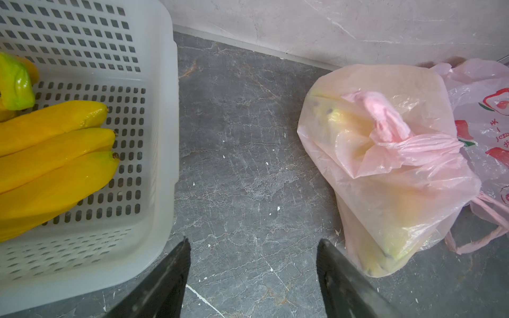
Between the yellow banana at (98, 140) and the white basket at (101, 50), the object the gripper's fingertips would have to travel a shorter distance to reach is the yellow banana.
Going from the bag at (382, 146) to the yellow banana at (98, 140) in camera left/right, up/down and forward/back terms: 29.8 centimeters to the left, 0.5 centimeters up and 2.0 centimeters back.
